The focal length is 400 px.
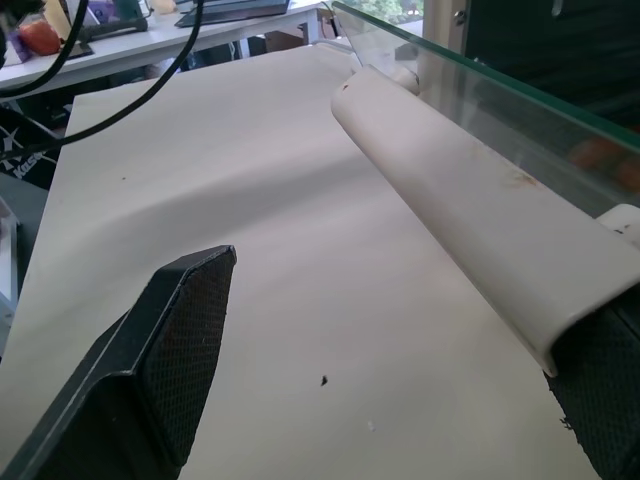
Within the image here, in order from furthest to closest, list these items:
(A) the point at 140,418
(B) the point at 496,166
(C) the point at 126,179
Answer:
(C) the point at 126,179, (B) the point at 496,166, (A) the point at 140,418

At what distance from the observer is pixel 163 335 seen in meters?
0.064

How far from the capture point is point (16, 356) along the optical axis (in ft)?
0.860

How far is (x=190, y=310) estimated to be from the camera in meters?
0.073

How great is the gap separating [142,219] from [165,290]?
12.87 inches

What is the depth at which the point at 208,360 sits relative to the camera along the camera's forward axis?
0.081 meters

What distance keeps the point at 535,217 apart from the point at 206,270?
0.224 ft

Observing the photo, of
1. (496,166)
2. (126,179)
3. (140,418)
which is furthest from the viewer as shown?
(126,179)

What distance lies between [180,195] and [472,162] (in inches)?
13.43

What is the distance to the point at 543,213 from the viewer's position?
7.9 cm

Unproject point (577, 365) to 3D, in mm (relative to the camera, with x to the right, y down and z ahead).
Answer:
(45, 22, 67)

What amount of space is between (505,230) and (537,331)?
0.069 ft

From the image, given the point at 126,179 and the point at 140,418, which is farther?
the point at 126,179

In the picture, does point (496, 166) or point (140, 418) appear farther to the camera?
point (496, 166)

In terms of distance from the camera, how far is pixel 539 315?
0.232ft

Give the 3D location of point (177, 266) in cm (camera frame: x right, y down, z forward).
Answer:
(-2.8, 0.6, 8.1)

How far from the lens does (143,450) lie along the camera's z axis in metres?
0.062

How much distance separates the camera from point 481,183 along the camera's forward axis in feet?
0.296

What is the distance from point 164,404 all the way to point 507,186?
0.081 metres

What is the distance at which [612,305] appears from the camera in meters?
0.064

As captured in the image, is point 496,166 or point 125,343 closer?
point 125,343

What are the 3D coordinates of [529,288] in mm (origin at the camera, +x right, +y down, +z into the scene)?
(40, 9, 74)

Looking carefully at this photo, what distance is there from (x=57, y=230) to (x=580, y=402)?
1.412 ft
